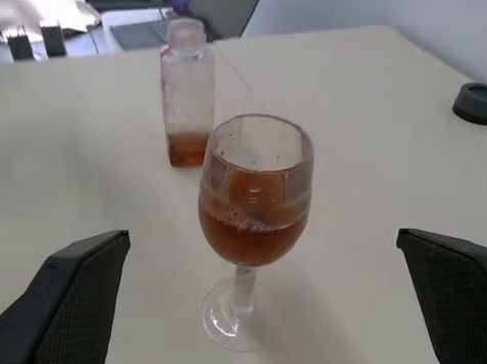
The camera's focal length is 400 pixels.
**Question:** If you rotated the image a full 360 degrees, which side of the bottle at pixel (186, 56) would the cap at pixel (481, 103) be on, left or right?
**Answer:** right

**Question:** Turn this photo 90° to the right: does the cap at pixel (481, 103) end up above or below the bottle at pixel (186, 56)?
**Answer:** below

